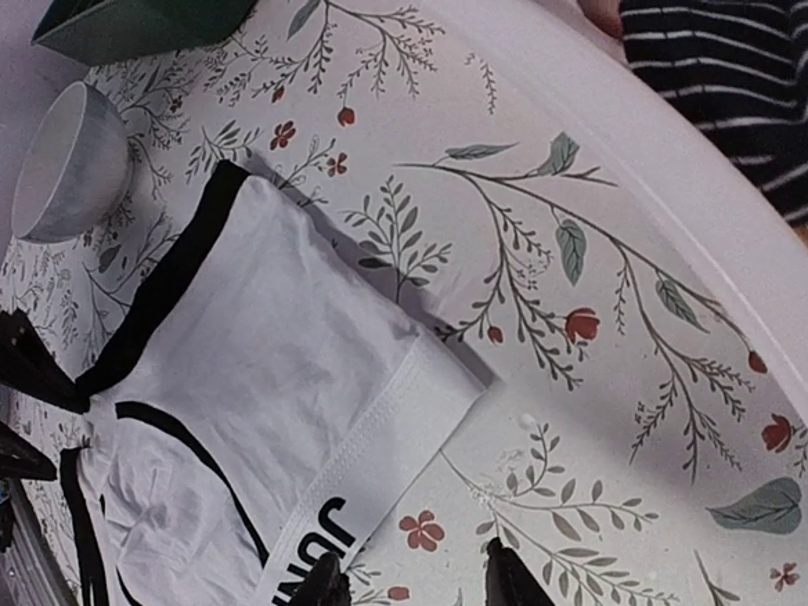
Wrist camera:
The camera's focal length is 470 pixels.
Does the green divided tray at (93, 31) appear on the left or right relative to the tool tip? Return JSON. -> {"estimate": "left"}
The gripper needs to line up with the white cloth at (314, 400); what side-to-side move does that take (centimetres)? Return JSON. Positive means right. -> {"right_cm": -4.0}
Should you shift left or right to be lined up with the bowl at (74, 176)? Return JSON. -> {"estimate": "left"}
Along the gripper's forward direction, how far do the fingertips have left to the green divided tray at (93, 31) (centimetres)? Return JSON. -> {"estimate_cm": 27.8}
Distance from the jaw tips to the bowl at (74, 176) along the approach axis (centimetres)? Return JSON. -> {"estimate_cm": 18.1}
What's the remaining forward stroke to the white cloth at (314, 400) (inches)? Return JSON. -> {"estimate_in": 3.8}
